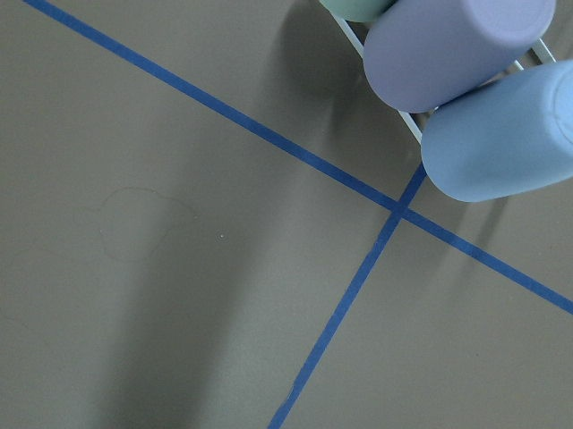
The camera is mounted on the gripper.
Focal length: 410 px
1. The spot at pixel (48, 413) is how far from the camera in millimetres? No need to be exact. Spell it out.
Three hundred sixty-seven millimetres.
2. The spot at pixel (112, 318) is how far from the camera in millimetres? No need to be exact. Spell it out.
Three hundred sixty-five millimetres.
3. The spot at pixel (326, 70) is how far from the camera in millimetres? No need to be exact. Spell it out.
Three hundred fifty-nine millimetres.
4. The spot at pixel (243, 115) is how far from the camera in millimetres? No need to be exact. Spell it out.
Three hundred sixty millimetres.
5. The spot at pixel (96, 320) is how far from the camera in millimetres? No need to be exact. Spell it out.
Three hundred sixty-five millimetres.
6. The spot at pixel (529, 139) is how far from the camera in millimetres? No need to be exact. Spell it out.
Two hundred thirteen millimetres.
7. Compute the depth of the spot at pixel (449, 340) in camera coordinates. Use millimetres. No need to be exact. Spell it out.
Three hundred sixty-five millimetres.
8. Kindly provide the distance between the spot at pixel (243, 115) and the spot at pixel (112, 318). Use millimetres. No need to be exact. Spell it out.
Two hundred fourteen millimetres.
